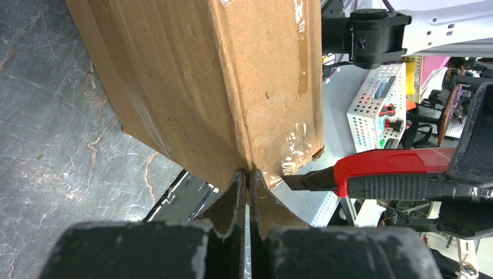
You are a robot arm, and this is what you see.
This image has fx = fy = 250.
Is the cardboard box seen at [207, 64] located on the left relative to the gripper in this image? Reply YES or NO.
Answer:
YES
